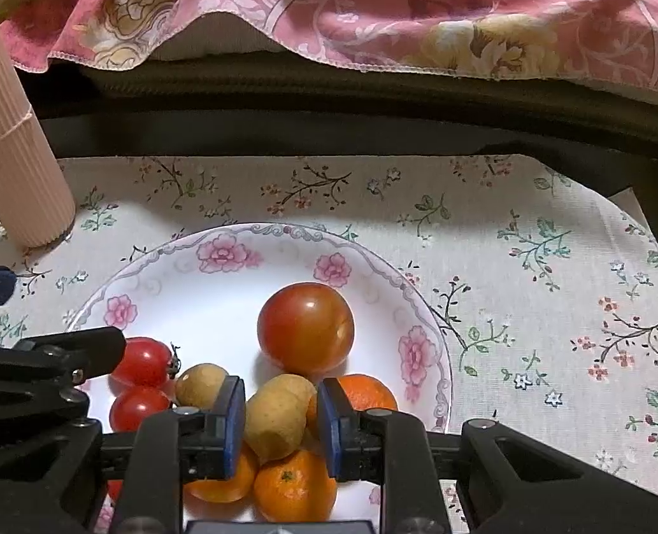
Work out how far the spot at column 183, row 66 is from the camera's viewpoint.
(A) 0.525 m
(B) 0.299 m
(C) 0.922 m
Answer:
(B) 0.299 m
Out of the white floral plate located at column 205, row 295 and the large tomato located at column 304, row 328, which one is the farther away?
(A) the white floral plate
(B) the large tomato
Answer:
(A) the white floral plate
What distance separates the spot at column 651, row 77 from the camera?
(A) 0.129 m
(B) 0.075 m
(C) 0.222 m
Answer:
(C) 0.222 m
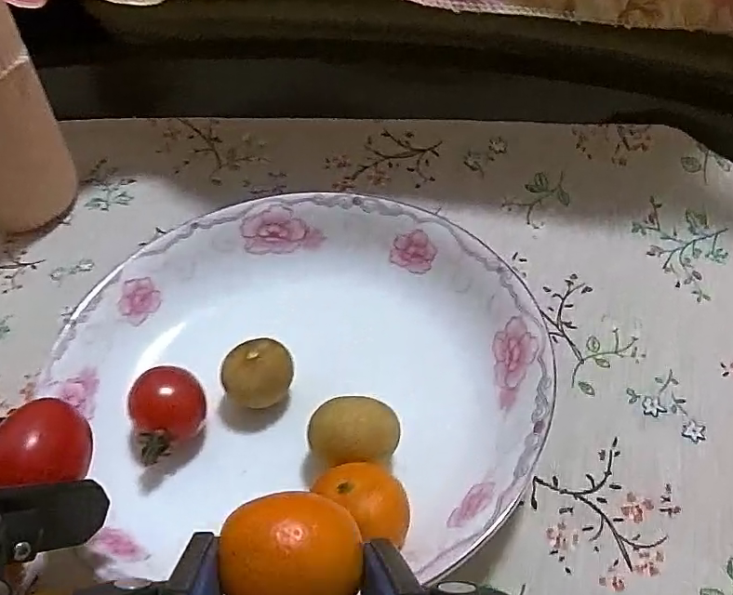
Work out how far the small red tomato located at column 168, row 401 is from the camera's viewpoint.
(A) 0.088 m
(B) 0.140 m
(C) 0.055 m
(D) 0.223 m
Answer:
(D) 0.223 m
Out of the spot at column 4, row 437 and the spot at column 435, row 282, which one is the farther away?
(A) the spot at column 435, row 282
(B) the spot at column 4, row 437
Answer:
(A) the spot at column 435, row 282
What distance separates the spot at column 270, row 6 from the camera?
(A) 0.342 m
(B) 0.226 m
(C) 0.519 m
(D) 0.149 m
Answer:
(A) 0.342 m
